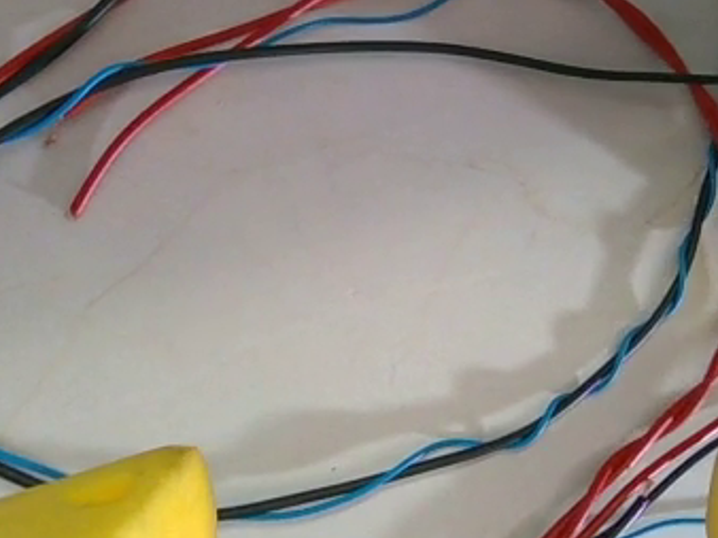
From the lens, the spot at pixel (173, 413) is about 0.233 metres away.
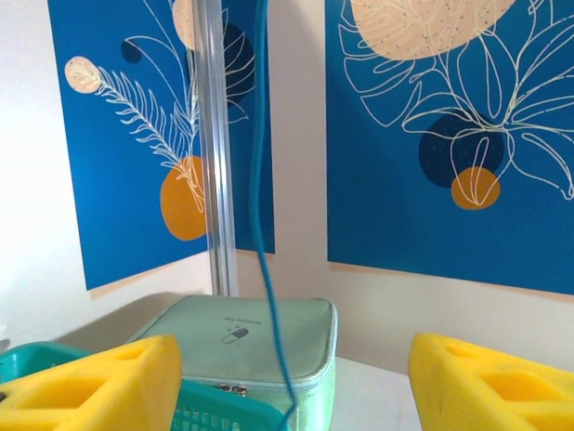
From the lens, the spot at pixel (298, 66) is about 0.620 metres away.
